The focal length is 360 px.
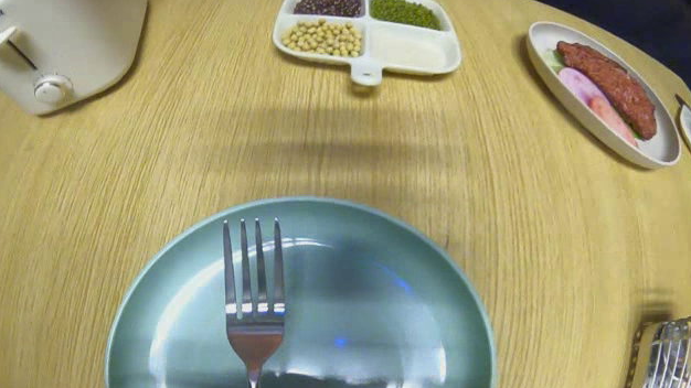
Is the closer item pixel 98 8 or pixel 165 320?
pixel 165 320

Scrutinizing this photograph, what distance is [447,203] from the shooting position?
24.2cm

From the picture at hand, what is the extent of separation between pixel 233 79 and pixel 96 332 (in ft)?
0.862

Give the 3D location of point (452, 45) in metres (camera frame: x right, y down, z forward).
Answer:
(0.108, -0.163, 0.306)

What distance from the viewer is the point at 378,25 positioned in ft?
1.043

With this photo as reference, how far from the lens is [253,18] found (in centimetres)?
35.6

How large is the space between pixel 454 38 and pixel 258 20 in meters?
0.204

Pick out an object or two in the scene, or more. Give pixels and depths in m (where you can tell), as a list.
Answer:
- white toaster [50,28]: 0.192 m
- silver fork [255,304]: 0.153 m
- pale green plate [423,276]: 0.197 m
- wire cutlery holder [682,374]
- round wooden table [68,208]: 0.230 m

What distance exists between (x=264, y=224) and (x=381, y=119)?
0.139 m

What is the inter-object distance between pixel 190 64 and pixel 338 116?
16.6 centimetres

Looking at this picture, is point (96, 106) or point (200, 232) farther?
point (96, 106)

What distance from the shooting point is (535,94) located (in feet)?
0.999

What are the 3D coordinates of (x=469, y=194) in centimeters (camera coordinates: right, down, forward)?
(8.8, -0.3, 24.6)

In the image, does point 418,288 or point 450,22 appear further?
point 450,22

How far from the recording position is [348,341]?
7.35 inches

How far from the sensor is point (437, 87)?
0.976 feet

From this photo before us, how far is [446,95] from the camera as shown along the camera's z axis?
29.3 cm

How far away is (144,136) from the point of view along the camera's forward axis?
0.879 feet
